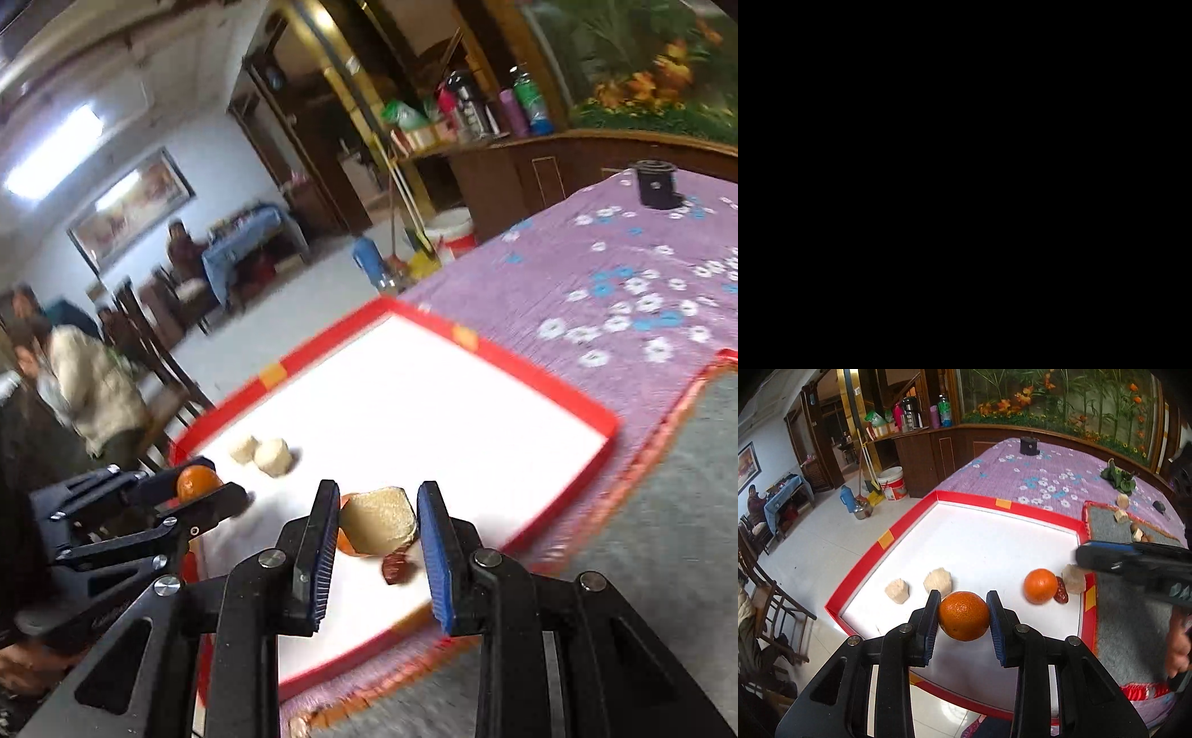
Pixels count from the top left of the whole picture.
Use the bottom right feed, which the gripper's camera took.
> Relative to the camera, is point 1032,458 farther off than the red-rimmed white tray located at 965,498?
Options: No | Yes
Yes
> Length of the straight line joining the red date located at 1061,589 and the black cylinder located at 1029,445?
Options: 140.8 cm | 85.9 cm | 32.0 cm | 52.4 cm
52.4 cm
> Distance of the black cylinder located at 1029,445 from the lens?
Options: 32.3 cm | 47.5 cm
47.5 cm
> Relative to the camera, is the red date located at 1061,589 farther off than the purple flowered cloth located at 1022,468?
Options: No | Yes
No
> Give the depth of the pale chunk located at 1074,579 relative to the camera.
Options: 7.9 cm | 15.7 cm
15.7 cm
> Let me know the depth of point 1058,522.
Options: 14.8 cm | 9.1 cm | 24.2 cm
24.2 cm
